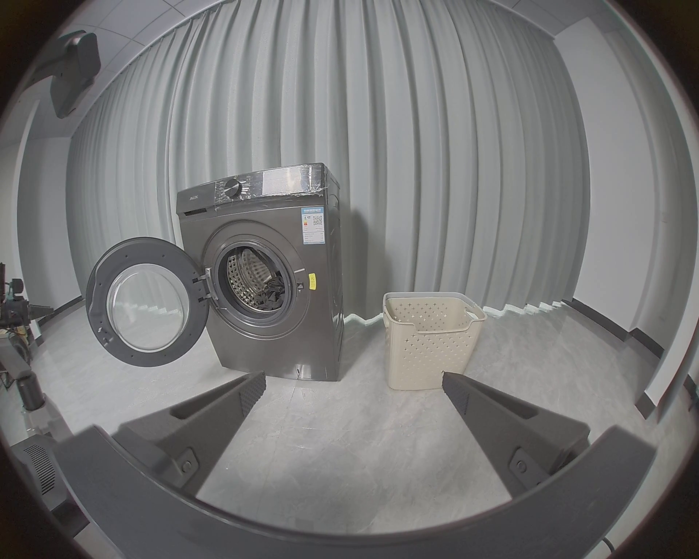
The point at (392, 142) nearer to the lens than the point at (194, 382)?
no
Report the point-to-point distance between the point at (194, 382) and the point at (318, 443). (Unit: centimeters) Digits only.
68.3
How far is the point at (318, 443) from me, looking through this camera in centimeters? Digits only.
50.8
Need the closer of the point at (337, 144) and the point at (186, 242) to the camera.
point at (186, 242)
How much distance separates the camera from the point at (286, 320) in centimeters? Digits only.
67.1
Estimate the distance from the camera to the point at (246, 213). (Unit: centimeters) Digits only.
54.1
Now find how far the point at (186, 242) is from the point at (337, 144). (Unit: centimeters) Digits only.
88.9
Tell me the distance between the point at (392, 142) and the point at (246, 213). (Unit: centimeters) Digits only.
89.0
